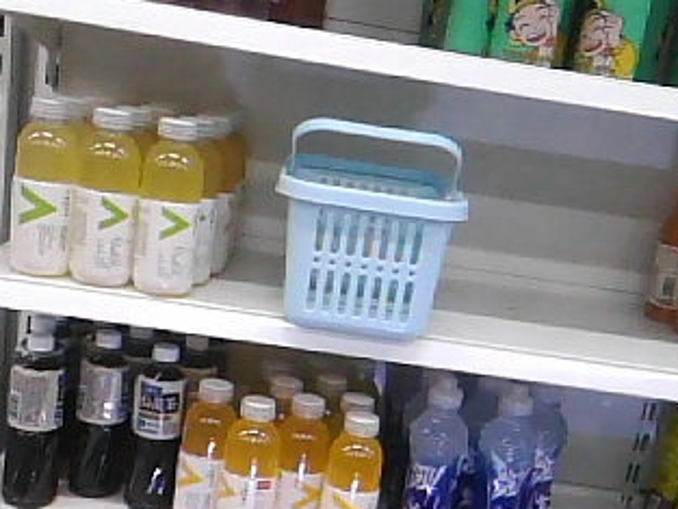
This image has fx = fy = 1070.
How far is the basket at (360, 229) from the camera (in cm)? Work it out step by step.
Real span ~ 14.9 cm
Edge pixels: (286, 218), (449, 242)
Span in the image = sqrt((449 - 286)**2 + (242 - 218)**2) = 165 px
Depth = focal length * real span / span in the image = 1070 * 14.9 / 165 = 96.6 cm
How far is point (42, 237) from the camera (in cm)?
103.6
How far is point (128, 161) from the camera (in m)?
1.008
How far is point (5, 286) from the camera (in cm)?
101.8
